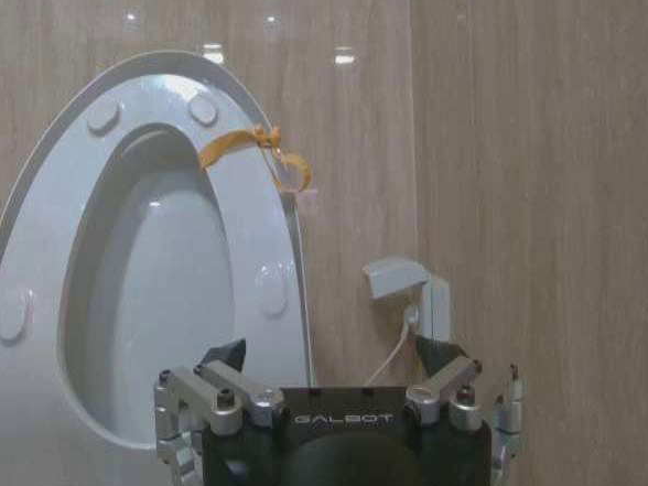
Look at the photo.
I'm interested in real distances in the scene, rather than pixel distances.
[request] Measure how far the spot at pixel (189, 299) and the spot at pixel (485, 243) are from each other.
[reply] The spot at pixel (189, 299) and the spot at pixel (485, 243) are 430 millimeters apart.
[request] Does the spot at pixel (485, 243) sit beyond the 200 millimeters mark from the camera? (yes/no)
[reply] Yes
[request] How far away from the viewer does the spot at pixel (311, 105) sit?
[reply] From the viewpoint of this photo, the spot at pixel (311, 105) is 768 millimeters away.
